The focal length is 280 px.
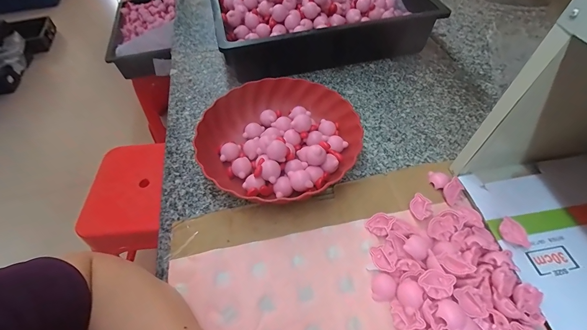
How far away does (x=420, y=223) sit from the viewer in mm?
358

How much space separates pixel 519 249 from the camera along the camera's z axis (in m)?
0.326

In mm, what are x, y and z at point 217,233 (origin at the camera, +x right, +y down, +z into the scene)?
(-97, 88, 360)

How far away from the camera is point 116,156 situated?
2.547 feet

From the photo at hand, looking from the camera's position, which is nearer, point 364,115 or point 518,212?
point 518,212

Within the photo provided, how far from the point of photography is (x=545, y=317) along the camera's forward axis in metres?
0.285

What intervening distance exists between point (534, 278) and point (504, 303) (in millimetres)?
64

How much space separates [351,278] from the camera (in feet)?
1.069

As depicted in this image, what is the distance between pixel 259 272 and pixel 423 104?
40.7 centimetres

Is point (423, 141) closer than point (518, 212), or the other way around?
point (518, 212)

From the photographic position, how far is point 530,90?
278 millimetres

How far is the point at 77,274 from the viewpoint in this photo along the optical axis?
262 millimetres

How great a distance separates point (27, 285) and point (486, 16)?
949mm

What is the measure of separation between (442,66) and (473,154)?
0.965ft

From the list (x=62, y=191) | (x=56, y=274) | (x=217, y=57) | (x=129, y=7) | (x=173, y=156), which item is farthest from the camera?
(x=62, y=191)

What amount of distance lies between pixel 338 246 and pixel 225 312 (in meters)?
0.151

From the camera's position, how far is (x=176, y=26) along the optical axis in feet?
2.245

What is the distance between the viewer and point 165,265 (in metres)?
0.344

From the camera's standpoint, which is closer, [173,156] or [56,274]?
[56,274]

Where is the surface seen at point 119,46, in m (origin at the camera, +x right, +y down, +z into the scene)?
(-0.547, -0.373, 0.881)

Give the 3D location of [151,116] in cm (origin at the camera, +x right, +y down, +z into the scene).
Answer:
(-66.3, -22.6, 130.6)

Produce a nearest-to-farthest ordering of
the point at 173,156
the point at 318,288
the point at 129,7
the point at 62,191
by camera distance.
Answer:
1. the point at 318,288
2. the point at 173,156
3. the point at 129,7
4. the point at 62,191

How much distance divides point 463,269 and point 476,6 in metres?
0.717
